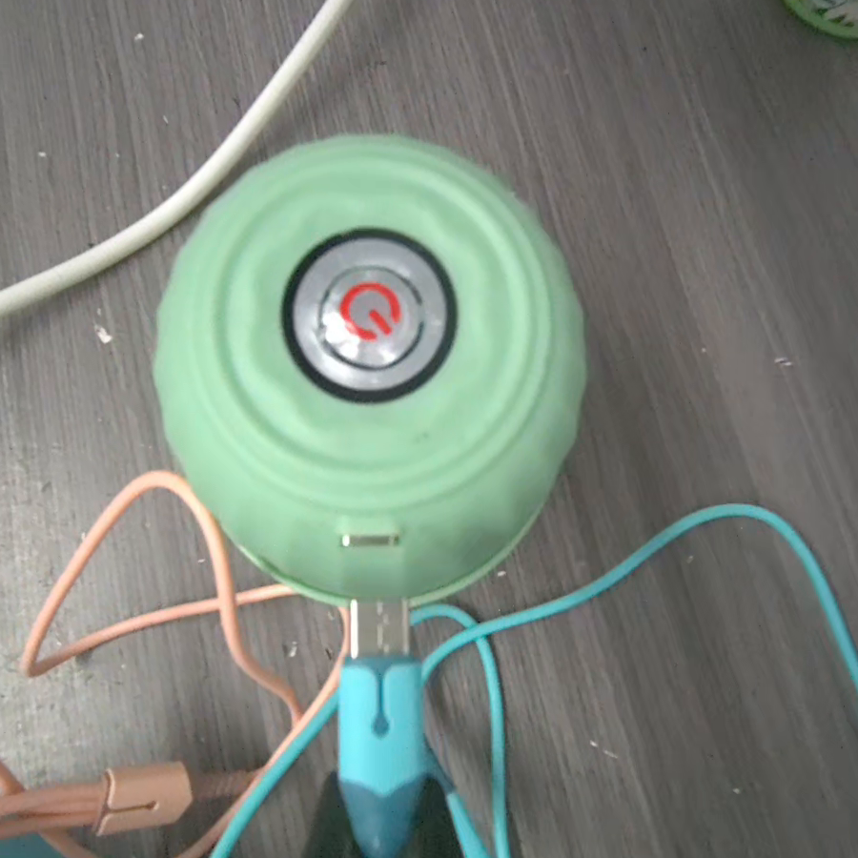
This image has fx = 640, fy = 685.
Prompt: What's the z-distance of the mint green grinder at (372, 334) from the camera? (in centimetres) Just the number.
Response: 10.3

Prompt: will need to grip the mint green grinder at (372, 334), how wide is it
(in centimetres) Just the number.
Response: 7.3

